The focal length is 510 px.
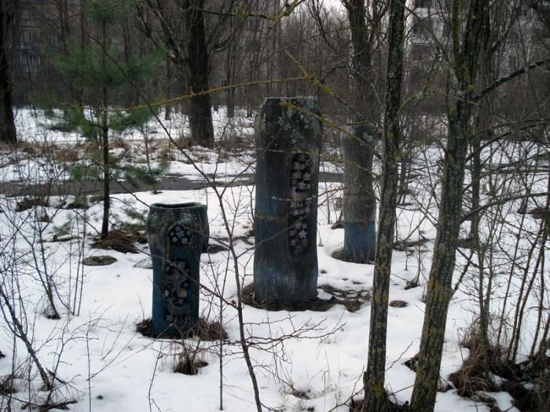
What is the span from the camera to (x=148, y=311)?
411 centimetres

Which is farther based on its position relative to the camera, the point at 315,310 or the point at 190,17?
the point at 190,17

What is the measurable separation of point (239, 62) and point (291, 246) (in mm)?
21768

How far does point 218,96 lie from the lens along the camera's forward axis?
1318 inches

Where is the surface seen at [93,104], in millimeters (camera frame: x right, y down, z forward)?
(-3103, -1729, 8617)

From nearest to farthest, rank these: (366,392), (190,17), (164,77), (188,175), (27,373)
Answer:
(366,392) < (27,373) < (188,175) < (190,17) < (164,77)

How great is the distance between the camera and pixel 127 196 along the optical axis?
796cm

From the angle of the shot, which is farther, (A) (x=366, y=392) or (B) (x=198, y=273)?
(B) (x=198, y=273)

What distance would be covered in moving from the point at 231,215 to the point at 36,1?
1766 centimetres

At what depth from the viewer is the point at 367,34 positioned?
699 cm

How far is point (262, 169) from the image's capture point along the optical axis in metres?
4.25

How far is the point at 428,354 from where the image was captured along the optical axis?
2309 millimetres

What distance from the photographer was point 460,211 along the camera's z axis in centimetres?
218

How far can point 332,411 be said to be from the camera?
8.77 ft

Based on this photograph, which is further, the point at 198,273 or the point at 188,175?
the point at 188,175

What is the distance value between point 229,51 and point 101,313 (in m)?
18.9

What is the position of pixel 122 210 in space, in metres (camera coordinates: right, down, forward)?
(-1.88, 0.06, 6.26)

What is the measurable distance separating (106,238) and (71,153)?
167 inches

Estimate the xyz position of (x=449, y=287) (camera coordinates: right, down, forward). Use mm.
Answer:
(763, 358, 2215)

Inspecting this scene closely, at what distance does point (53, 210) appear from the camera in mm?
6898

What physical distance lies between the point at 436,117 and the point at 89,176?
393 cm

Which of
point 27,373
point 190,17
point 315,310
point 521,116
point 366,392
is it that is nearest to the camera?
point 366,392

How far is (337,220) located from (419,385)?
477cm
